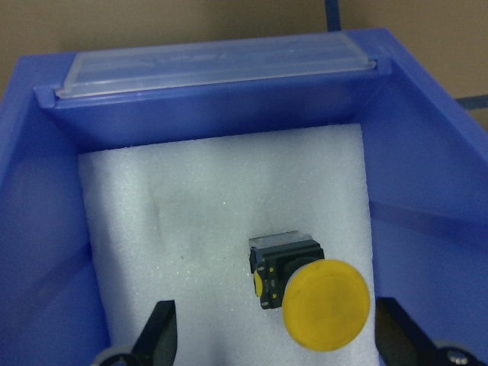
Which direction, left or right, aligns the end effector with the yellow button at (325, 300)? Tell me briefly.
Right, as far as I can tell.
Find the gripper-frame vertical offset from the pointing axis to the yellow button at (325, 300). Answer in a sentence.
You need 1.3 centimetres up.
